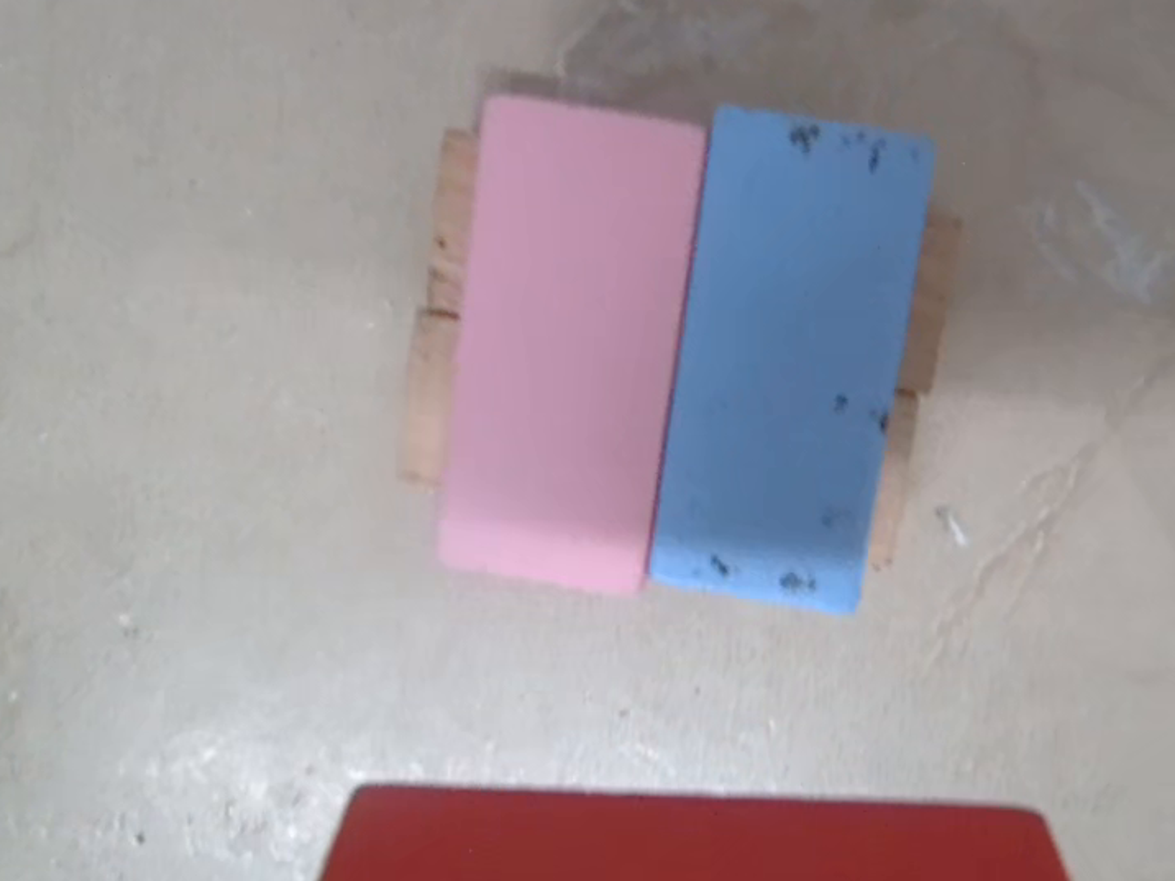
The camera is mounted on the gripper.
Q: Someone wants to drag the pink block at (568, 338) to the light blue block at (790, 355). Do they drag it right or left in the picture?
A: right
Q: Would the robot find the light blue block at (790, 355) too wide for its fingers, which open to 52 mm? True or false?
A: false
